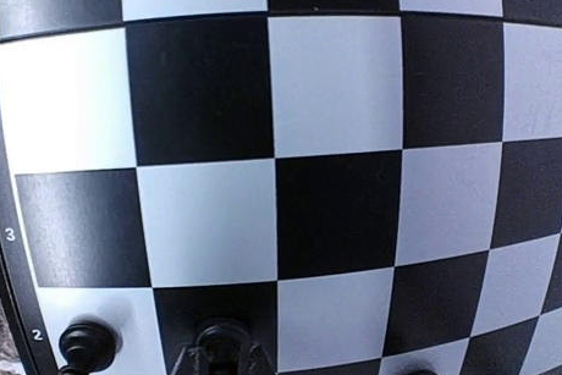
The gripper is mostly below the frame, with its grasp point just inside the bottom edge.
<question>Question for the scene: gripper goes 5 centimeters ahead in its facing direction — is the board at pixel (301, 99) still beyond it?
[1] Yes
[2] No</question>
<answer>2</answer>
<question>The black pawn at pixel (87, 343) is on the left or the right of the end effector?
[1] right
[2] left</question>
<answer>2</answer>
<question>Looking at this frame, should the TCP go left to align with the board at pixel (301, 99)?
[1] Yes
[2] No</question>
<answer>2</answer>
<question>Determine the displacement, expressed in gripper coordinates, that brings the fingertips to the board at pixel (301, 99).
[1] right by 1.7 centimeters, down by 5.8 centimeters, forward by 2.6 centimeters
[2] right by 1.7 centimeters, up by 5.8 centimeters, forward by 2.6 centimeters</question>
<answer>2</answer>
